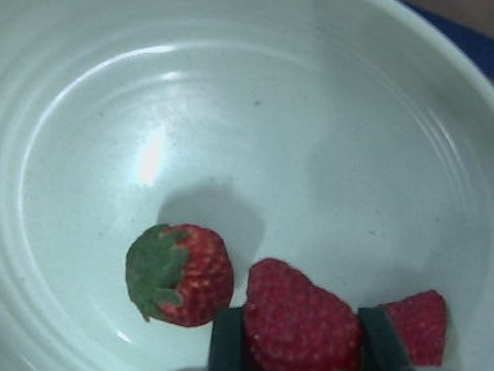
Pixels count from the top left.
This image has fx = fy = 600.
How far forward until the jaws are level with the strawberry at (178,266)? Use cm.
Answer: 1.3 cm
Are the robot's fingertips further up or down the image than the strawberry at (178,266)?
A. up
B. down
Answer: B
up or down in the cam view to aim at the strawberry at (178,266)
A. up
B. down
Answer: A
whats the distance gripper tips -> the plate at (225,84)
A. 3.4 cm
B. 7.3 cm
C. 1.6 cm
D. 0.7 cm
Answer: B
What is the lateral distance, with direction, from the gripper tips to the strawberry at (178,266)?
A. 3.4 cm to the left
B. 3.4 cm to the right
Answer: A
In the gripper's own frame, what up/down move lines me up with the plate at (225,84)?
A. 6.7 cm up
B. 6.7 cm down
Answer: A
